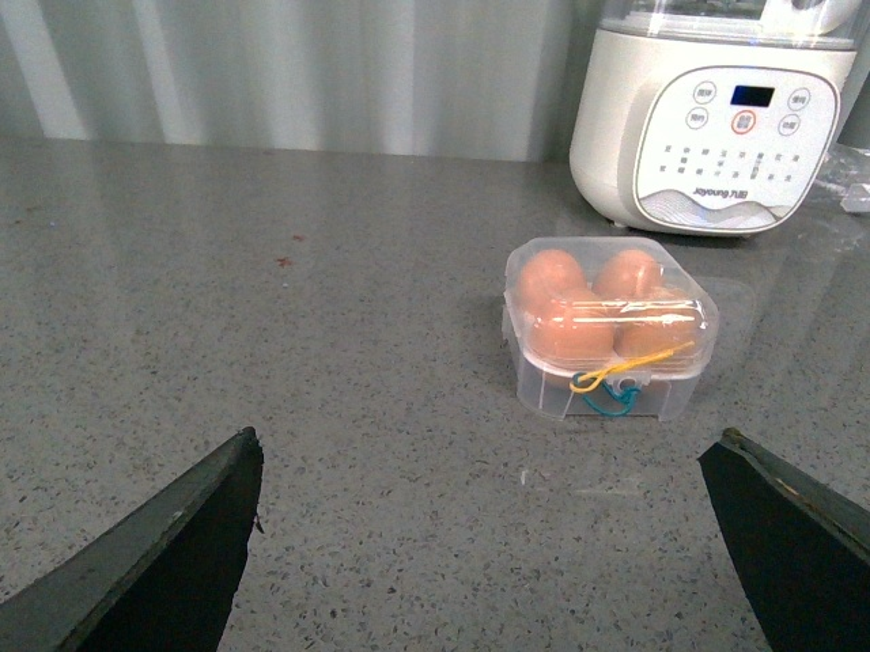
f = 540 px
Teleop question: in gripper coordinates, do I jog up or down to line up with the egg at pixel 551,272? It's down in the gripper's frame.
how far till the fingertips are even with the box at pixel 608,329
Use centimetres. Close to 15.2 cm.
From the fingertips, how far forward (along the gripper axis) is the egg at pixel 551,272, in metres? It's 0.198 m.
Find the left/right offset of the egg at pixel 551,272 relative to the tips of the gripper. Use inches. About 2.2 in right, I think.
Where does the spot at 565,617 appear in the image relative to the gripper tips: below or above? In the image, the spot at 565,617 is below the gripper tips.
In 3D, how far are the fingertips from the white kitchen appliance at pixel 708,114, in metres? 0.429 m.
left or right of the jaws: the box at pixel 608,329 Right, no doubt.
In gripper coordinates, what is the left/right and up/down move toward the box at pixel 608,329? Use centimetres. Move the gripper 7.6 cm right and 6.0 cm down.
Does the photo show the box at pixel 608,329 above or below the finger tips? In the photo, the box at pixel 608,329 is above the finger tips.
